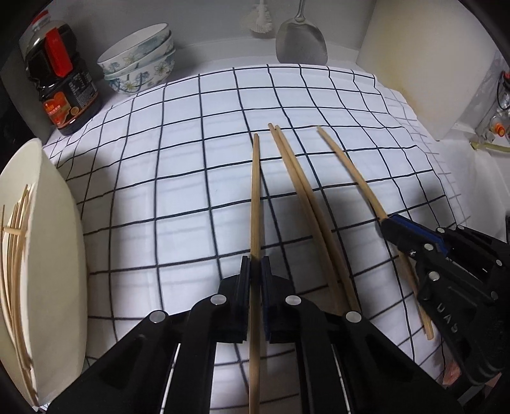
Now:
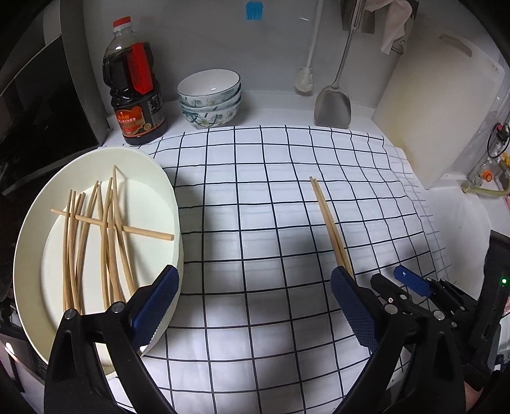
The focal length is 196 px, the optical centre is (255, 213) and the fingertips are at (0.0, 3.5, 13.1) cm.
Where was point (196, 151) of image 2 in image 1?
[119, 122]
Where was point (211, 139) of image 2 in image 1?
[137, 104]
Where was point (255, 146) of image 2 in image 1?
[190, 98]
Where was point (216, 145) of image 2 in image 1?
[141, 109]
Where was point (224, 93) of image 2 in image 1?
[143, 45]
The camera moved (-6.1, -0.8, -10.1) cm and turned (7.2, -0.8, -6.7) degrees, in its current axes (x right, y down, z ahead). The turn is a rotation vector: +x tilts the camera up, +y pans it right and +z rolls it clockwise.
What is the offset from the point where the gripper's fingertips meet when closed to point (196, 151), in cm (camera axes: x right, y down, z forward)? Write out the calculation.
In image 1: (119, 122)
Lens distortion: too large to triangulate
Depth ≈ 30.4 cm
Right of the camera ≈ -9.7 cm
Down from the camera ≈ -10.3 cm
From the fingertips = (right, down, depth) − fingertips = (-9.7, -10.3, 30.4) − (0.0, 3.5, 13.1) = (-9.7, -13.8, 17.3) cm
Between the fingers? no
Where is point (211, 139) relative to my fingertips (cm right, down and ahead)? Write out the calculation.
In image 1: (137, 104)
Lens distortion: too large to triangulate
Depth ≈ 31.3 cm
Right of the camera ≈ -7.4 cm
Down from the camera ≈ -12.6 cm
From the fingertips = (right, down, depth) − fingertips = (-7.4, -12.6, 31.3) − (0.0, 3.5, 13.1) = (-7.4, -16.1, 18.2) cm
Between the fingers? no
